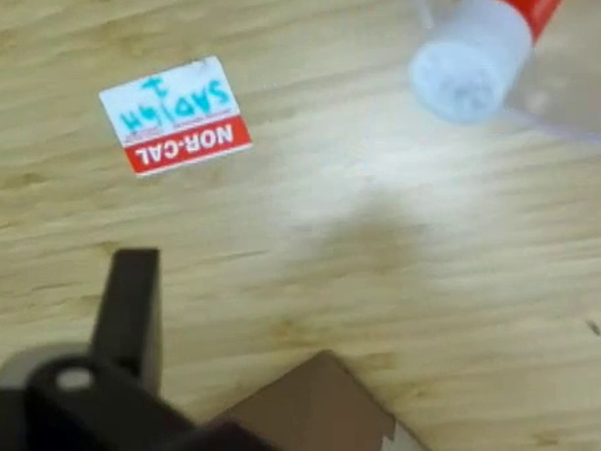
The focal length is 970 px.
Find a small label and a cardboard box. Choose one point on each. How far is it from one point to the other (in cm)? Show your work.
Small label: at (177, 116), depth ≈ 37.1 cm
Cardboard box: at (319, 422), depth ≈ 37.2 cm
Gap in the image plane ≈ 12.9 cm
Depth gap = 37.2 - 37.1 = 0.1 cm
Straight-line distance = sqrt(gap in the image plane^2 + depth gap^2) = sqrt(12.9^2 + 0.1^2) = 12.9 cm
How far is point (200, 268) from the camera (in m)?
0.402
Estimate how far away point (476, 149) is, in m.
0.353
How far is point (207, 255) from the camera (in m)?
0.398
